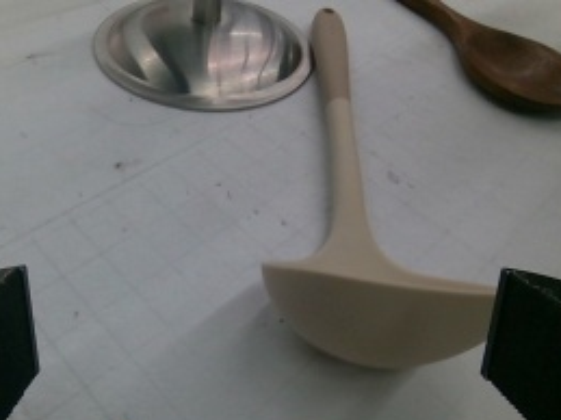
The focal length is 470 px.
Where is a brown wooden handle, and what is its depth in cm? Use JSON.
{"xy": [328, 31], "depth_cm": 31.4}
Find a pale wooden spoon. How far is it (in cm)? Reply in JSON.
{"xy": [386, 317], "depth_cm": 14.7}
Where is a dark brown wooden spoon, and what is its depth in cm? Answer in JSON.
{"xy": [520, 70], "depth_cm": 31.7}
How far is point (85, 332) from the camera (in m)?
0.18
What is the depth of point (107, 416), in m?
0.17
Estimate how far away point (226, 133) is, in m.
0.27
